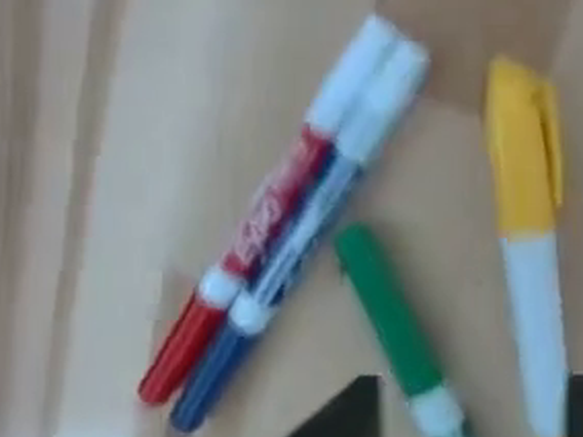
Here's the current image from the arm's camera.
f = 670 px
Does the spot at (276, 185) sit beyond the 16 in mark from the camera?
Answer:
no
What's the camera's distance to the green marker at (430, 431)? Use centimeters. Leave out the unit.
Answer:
16.1
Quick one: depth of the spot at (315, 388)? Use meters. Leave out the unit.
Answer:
0.190
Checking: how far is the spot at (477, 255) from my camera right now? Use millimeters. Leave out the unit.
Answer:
158
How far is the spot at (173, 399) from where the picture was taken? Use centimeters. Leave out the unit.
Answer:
22.0
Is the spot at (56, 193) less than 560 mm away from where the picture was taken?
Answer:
yes
